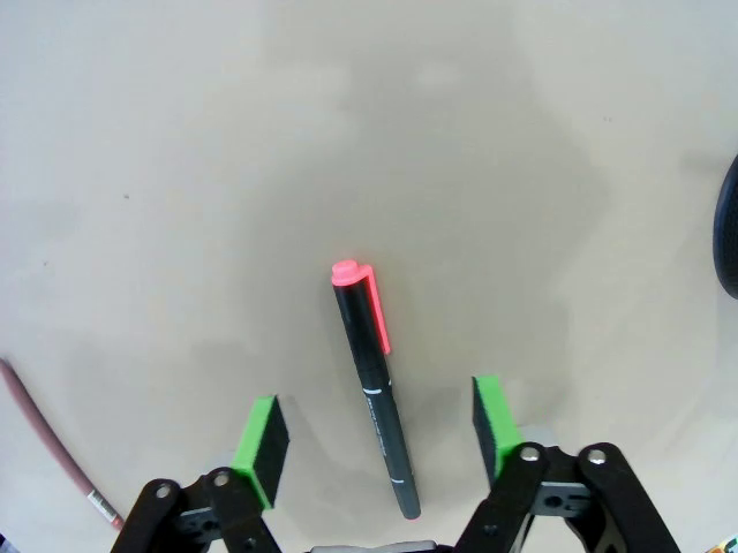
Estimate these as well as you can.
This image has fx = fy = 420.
What's the additional depth of the black pen at pixel x=366, y=346 compared with the surface at x=401, y=30?
31 mm

Guess how far the surface at x=239, y=292 is from the lens.
146 mm

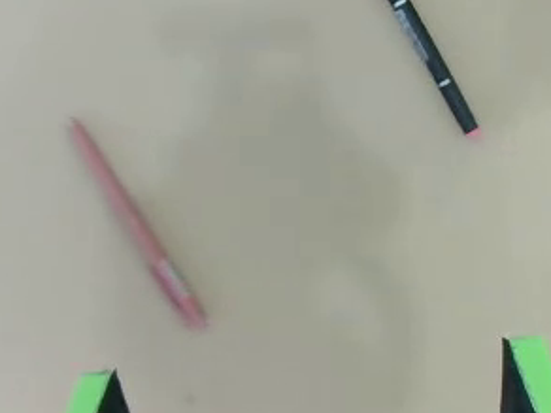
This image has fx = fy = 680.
Guess how far the surface at x=282, y=198 is from the lens.
397 mm

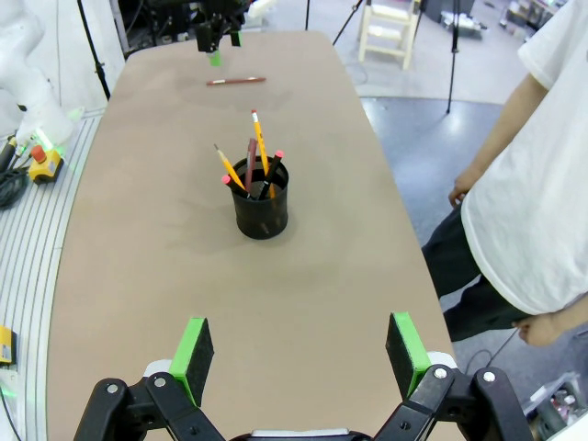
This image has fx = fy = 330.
Guess how far the holder at pixel x=259, y=203 is from the lens.
430 mm

